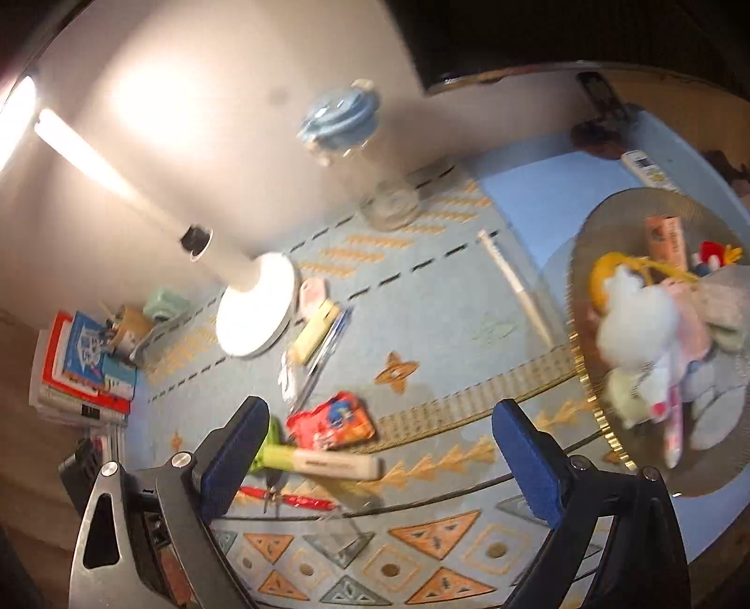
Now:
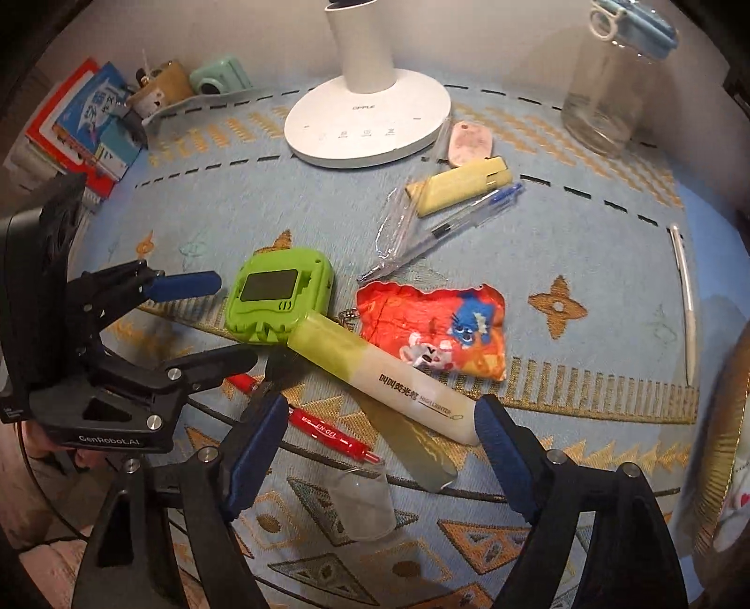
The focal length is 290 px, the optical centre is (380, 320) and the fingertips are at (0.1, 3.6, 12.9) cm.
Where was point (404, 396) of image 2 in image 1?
[322, 467]
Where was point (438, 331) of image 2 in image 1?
[324, 428]
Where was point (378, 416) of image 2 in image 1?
[324, 482]
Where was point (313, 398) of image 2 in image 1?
[295, 487]
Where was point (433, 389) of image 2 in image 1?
[333, 458]
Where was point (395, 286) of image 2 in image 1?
[299, 415]
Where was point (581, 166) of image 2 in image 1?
[388, 254]
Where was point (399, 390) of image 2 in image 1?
[318, 465]
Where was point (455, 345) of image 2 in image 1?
[334, 431]
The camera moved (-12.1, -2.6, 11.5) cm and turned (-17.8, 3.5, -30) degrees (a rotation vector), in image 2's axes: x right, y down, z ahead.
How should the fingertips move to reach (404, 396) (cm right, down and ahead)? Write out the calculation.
Match in image 1: (322, 467)
Lens distortion: too large to triangulate
Depth ≈ 14.1 cm
Right of the camera = (x − centre x) × depth ÷ focal length = (404 − 380) × 14.1 ÷ 290 = 1.2 cm
Down from the camera = (y − centre y) × depth ÷ focal length = (396 − 320) × 14.1 ÷ 290 = 3.7 cm
Offset = (right, down, depth) − fingertips = (1.2, 3.7, 14.1) − (0.1, 3.6, 12.9) = (1.1, 0.1, 1.2) cm
Is that point where the fingertips would close? maybe
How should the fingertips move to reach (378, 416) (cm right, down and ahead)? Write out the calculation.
Match in image 1: (324, 482)
Lens distortion: too large to triangulate
Depth ≈ 15.7 cm
Right of the camera ≈ -0.1 cm
Down from the camera ≈ 5.4 cm
Offset = (right, down, depth) − fingertips = (-0.1, 5.4, 15.7) − (0.1, 3.6, 12.9) = (-0.2, 1.8, 2.8) cm
Is that point where the fingertips would close? no
